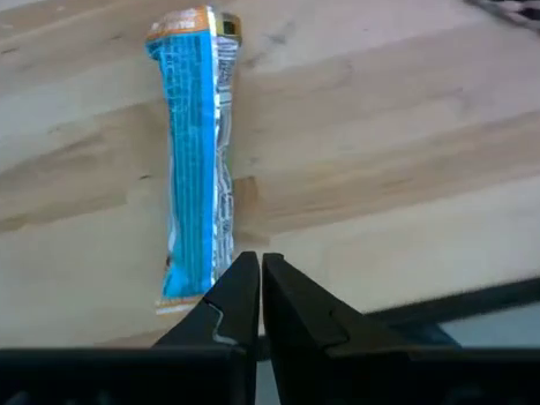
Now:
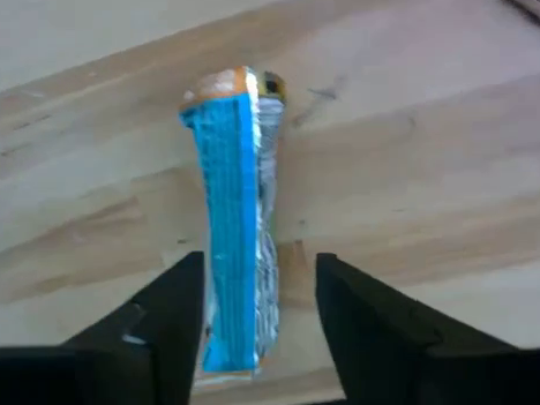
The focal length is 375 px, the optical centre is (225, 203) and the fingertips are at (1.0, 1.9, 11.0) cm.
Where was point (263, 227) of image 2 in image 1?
[221, 154]
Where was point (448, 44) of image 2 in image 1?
out of view
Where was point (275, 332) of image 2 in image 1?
[230, 259]
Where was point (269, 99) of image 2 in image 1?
[226, 39]
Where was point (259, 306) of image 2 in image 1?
[216, 234]
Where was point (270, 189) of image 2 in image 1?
[227, 122]
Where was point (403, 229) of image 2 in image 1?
[343, 165]
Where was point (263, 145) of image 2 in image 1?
[221, 78]
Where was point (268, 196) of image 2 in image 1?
[225, 129]
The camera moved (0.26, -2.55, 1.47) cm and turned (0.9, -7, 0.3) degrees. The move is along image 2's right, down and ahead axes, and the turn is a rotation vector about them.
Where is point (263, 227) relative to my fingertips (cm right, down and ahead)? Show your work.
In image 1: (221, 154)
Lens distortion: small
With the camera's turn undone = (221, 154) rotated by (-0.9, 7, -0.3) degrees = (267, 160)
Disparity in y = 160 − 227 = -67 px
Pixels from centre = 160 − 203 = -43 px
Depth = (focal length × move down − pixels from centre × move ahead) / disparity = (375 × (-2.55) − (-43) × 1.47) / (-67) = (-956.25 − (-63.21)) / (-67) = -893.04 / (-67) = 13.3 cm
Right of the camera = (x − centre x) × depth / focal length = (263 − 225) × 13.3 / 375 = 1.3 cm
Down from the camera = (y − centre y) × depth / focal length = (227 − 203) × 13.3 / 375 = 0.9 cm
From the fingertips = (right, down, depth) − fingertips = (1.3, 0.9, 13.3) − (1.0, 1.9, 11.0) = (0.3, -1.0, 2.3) cm
If I closed now, would that point be between the fingertips? no
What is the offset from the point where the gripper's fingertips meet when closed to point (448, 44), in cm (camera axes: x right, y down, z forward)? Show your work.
In image 1: out of view, so can't triangulate
Depth ≈ 12.4 cm
Right of the camera = (x − centre x) × depth / focal length = (448 − 225) × 12.4 / 375 = 7.4 cm
Down from the camera = (y − centre y) × depth / focal length = (44 − 203) × 12.4 / 375 = -5.3 cm
From the fingertips = (right, down, depth) − fingertips = (7.4, -5.3, 12.4) − (1.0, 1.9, 11.0) = (6.4, -7.2, 1.4) cm
If I closed now, would that point be between the fingertips? no
